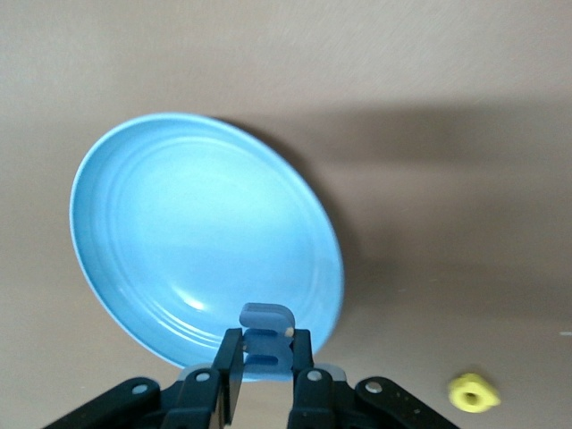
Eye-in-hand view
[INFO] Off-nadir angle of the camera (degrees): 27
